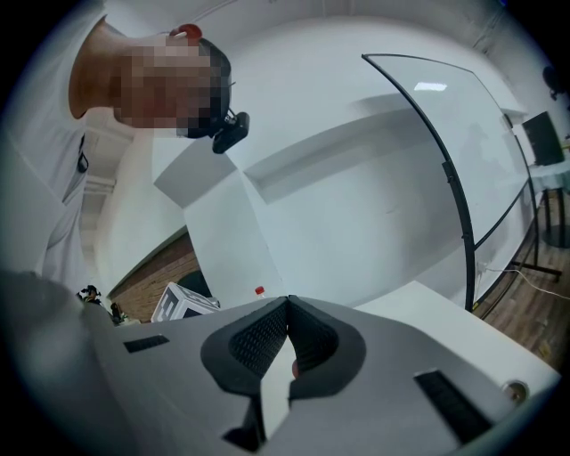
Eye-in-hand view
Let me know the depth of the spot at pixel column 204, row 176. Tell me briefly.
509 millimetres, roughly.
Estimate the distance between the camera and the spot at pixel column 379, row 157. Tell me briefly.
It's roughly 520 millimetres from the lens.
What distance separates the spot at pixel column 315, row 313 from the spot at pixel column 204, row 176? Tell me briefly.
~633 millimetres
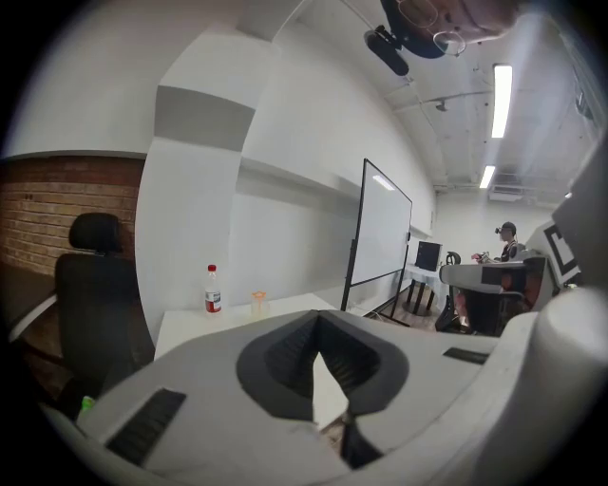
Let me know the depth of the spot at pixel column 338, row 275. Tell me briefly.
1245 millimetres, roughly.
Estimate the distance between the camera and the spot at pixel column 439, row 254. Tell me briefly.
It's roughly 1813 millimetres from the lens.
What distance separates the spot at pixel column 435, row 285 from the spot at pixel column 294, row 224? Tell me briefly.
~2083 millimetres
